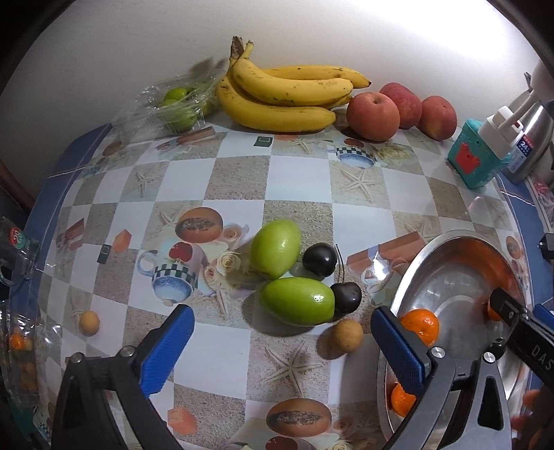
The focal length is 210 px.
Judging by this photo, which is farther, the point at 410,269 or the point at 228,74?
the point at 228,74

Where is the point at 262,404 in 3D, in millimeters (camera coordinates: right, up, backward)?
(-15, -132, -137)

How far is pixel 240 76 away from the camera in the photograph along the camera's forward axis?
0.211 m

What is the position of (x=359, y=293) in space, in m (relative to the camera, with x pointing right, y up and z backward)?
(0.062, -0.039, -0.157)

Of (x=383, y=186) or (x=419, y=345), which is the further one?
(x=383, y=186)

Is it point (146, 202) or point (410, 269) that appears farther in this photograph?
point (146, 202)

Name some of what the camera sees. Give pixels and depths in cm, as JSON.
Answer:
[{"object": "worktop", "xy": [297, 176], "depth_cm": 22.1}, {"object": "small tan fruit", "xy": [345, 335], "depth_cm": 14.1}]

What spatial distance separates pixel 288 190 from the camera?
0.701 feet

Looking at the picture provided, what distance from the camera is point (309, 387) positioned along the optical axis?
0.469 ft

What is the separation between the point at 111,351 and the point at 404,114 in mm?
486

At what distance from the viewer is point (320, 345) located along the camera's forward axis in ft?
0.517

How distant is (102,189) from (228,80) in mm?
246

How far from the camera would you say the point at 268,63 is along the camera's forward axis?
0.868ft

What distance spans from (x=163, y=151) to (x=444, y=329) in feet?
1.346

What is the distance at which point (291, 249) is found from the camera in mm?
159

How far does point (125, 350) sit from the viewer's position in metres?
0.061

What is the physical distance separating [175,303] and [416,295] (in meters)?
0.223

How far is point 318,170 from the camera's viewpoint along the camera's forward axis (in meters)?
0.224
